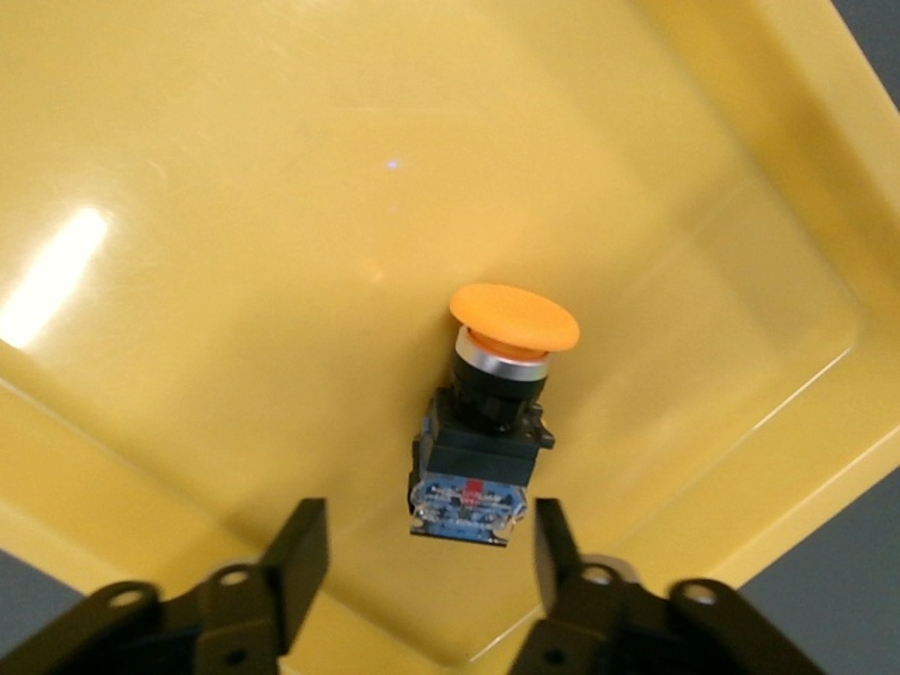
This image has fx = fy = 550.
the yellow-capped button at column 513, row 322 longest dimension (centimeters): 3.7
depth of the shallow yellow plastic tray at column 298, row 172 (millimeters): 159
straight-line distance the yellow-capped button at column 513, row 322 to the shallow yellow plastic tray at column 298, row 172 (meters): 0.077
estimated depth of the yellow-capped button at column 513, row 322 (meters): 0.147
